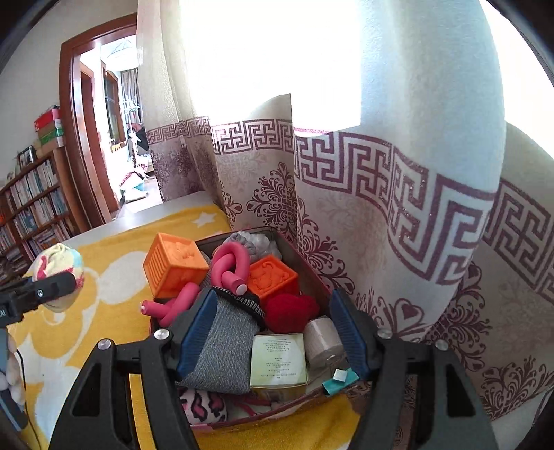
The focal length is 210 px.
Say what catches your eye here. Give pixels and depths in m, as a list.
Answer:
- small carton [279,360]: 0.151 m
- patterned curtain [381,215]: 0.133 m
- grey sock [225,350]: 0.145 m
- red box [304,278]: 0.243 m
- red ball [291,310]: 0.177 m

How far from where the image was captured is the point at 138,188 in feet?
9.300

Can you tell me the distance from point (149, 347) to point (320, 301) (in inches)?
7.11

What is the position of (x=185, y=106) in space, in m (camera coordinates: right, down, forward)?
(-0.219, -0.327, 0.431)

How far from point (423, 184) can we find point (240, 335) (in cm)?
16.3

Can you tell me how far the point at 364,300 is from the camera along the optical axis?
15.8cm

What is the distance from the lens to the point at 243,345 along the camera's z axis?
15.6 cm

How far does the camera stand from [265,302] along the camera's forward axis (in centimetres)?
20.3

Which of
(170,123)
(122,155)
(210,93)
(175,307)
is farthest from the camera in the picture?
(122,155)

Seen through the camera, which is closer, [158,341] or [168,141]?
[158,341]

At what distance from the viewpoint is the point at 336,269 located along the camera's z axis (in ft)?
0.677

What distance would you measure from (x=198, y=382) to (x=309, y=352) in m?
0.097

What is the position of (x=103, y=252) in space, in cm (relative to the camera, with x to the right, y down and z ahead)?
(-42.2, 4.0, 40.7)

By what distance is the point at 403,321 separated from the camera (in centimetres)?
10.1

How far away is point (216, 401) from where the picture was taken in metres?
0.127

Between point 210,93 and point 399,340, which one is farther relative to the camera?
point 210,93

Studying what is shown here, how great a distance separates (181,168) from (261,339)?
638 millimetres

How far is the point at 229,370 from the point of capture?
0.136 meters
